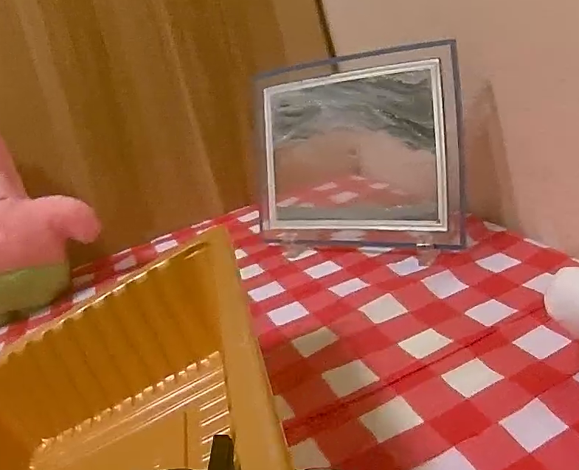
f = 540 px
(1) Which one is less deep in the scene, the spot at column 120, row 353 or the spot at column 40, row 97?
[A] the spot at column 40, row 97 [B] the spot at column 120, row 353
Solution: B
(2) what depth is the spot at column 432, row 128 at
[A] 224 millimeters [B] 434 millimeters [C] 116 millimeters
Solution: B
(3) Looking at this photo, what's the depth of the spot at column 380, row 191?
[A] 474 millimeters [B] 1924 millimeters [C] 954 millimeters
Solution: A
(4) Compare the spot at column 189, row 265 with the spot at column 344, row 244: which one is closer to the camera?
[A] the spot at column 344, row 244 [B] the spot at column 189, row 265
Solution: B
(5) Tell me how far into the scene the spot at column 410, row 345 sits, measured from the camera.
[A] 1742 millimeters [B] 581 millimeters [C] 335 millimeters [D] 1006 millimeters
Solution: C
